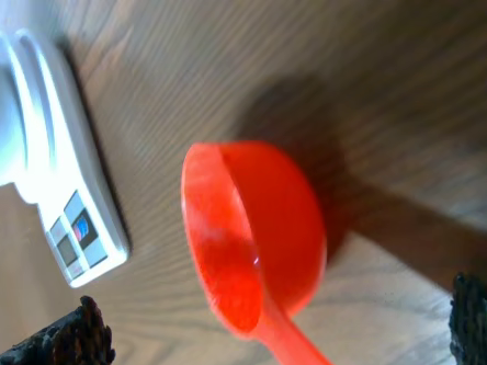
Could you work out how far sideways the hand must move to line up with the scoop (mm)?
left by 5 millimetres
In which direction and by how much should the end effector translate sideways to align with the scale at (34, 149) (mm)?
left by 182 millimetres
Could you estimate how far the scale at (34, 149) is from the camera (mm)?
270 millimetres
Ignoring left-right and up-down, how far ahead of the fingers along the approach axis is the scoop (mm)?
17 millimetres
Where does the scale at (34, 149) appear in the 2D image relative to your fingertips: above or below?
above
